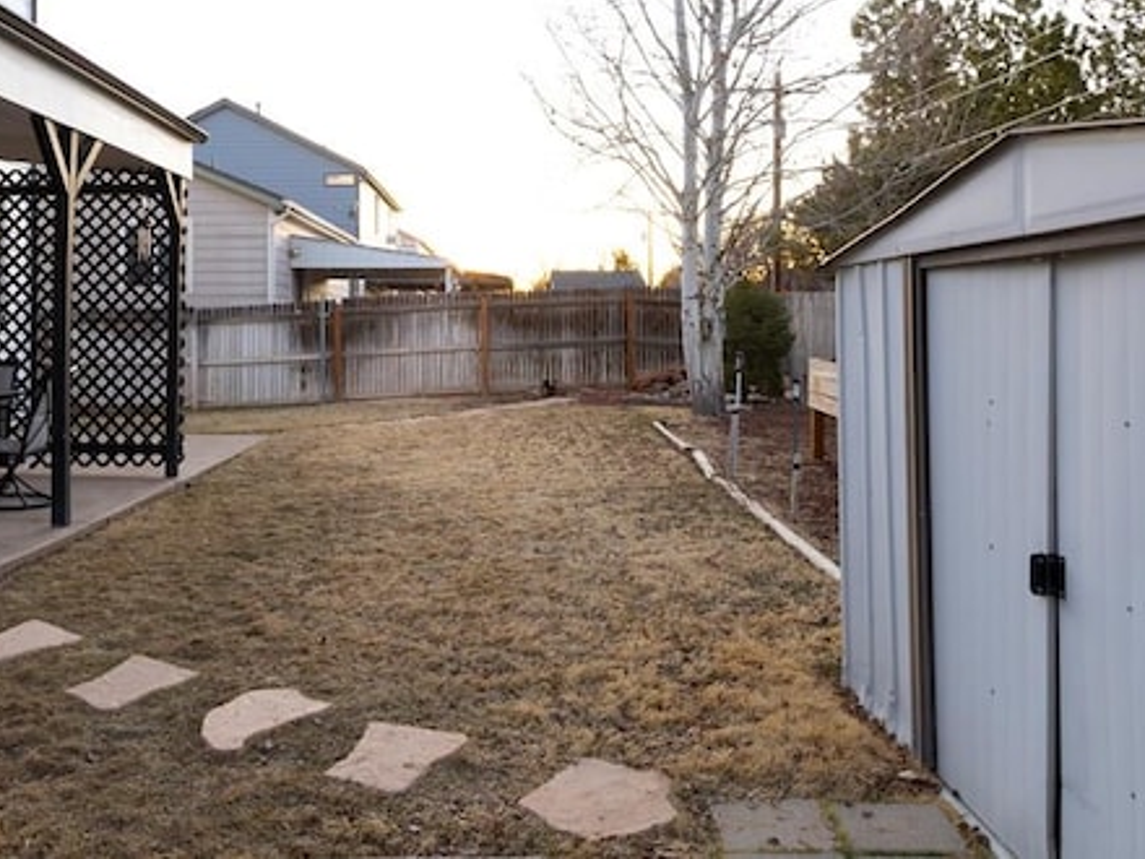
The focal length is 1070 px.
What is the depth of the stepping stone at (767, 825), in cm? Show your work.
Edges: (716, 829), (833, 829)
Physical span ~ 32.2 cm
Span in the image = 833 - 716 = 117 px
Depth = focal length * physical span / span in the image = 1070 * 32.2 / 117 = 294.5 cm
